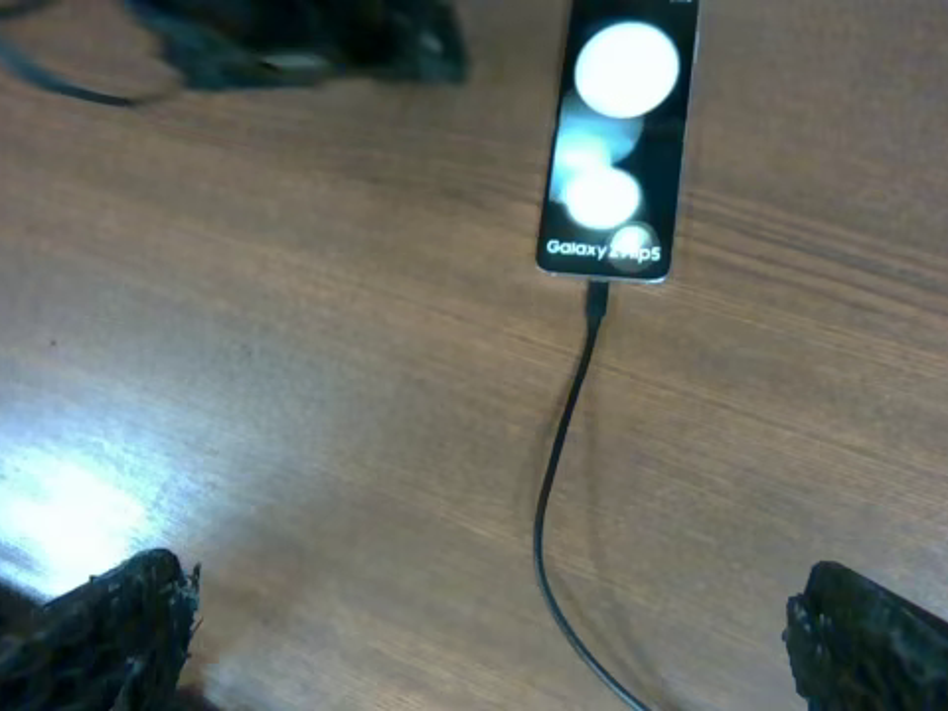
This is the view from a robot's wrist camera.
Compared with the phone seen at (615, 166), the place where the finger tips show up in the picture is lower.
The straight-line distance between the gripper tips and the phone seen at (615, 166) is 29 centimetres.
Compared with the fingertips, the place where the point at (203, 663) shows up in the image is lower.
